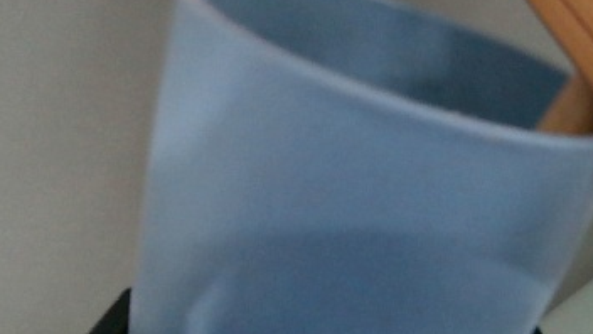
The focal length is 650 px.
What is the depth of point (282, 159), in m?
0.081
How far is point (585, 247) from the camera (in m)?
0.760
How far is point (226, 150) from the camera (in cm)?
8.4
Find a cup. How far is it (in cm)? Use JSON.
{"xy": [347, 237], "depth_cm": 8.4}
